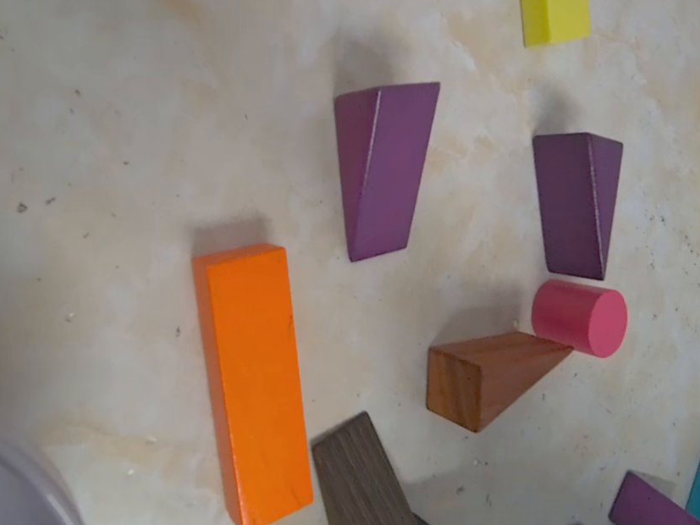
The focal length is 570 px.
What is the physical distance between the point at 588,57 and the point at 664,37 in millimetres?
68

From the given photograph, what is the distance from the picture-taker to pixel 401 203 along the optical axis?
0.727 ft

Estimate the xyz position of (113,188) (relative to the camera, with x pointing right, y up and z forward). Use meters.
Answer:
(-0.073, 0.021, 0.166)

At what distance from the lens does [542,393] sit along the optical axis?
30.3cm

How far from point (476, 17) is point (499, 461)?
0.193m

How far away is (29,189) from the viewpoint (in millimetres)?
152

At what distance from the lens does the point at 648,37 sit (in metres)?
0.320

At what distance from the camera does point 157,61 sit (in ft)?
0.552

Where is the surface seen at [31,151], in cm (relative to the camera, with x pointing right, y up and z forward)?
(-9.1, 2.9, 15.1)

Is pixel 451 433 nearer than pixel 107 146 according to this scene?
No

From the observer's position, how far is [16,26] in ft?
0.474

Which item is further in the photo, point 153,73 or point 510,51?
point 510,51

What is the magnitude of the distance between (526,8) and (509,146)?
5.7cm

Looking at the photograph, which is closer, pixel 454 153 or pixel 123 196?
pixel 123 196

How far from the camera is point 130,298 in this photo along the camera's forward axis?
17.4 centimetres

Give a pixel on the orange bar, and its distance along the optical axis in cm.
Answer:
[253,390], 18.9 cm

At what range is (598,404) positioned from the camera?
33.3 centimetres
